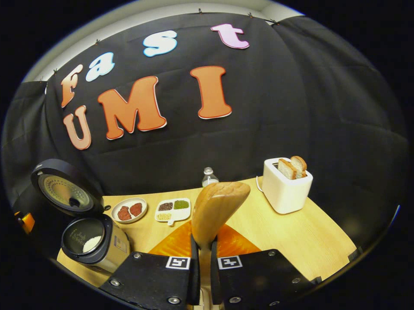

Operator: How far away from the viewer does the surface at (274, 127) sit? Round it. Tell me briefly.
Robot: Its depth is about 0.66 metres.
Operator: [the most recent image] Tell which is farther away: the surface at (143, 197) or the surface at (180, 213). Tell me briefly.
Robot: It's the surface at (143, 197).
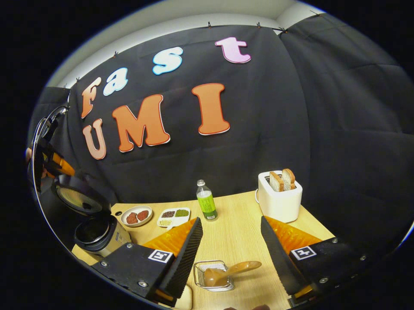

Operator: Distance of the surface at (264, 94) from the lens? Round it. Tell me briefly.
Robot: Roughly 0.64 metres.
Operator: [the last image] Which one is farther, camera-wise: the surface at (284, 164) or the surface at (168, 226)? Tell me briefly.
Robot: The surface at (284, 164) is further.
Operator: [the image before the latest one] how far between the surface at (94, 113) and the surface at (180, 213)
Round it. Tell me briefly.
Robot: approx 0.76 metres
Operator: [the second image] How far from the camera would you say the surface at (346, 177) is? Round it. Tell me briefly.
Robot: Close to 0.42 metres.
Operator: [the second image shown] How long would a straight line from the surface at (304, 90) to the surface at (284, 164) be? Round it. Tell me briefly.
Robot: It's about 0.56 metres.
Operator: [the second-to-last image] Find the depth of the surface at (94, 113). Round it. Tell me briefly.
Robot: 0.55 metres from the camera.
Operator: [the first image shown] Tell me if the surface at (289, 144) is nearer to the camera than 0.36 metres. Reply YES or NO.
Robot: NO.
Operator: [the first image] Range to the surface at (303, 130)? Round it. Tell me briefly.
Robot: Roughly 0.67 metres from the viewpoint.
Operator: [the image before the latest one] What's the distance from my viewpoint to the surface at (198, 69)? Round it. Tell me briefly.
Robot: The depth is 0.54 metres.
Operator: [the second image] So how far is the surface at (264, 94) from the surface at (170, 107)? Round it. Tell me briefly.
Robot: They're about 0.51 metres apart.
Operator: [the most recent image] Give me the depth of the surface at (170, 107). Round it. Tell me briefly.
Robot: That's 0.68 metres.
